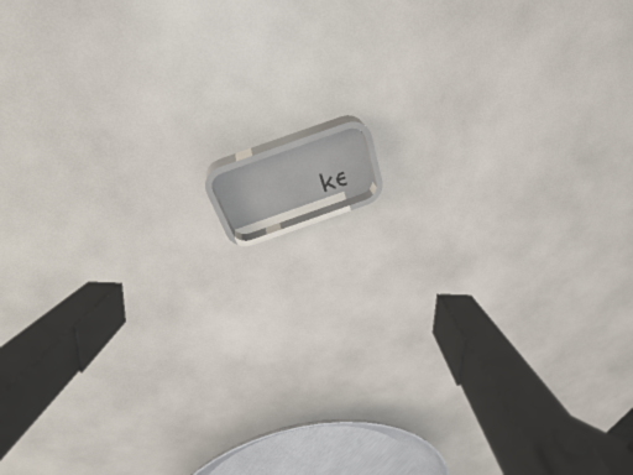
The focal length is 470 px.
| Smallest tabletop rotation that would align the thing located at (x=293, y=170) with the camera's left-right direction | 16 deg |
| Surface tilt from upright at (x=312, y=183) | 90 deg |
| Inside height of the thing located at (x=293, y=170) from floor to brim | 0.8 cm |
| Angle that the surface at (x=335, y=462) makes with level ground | 0 deg |
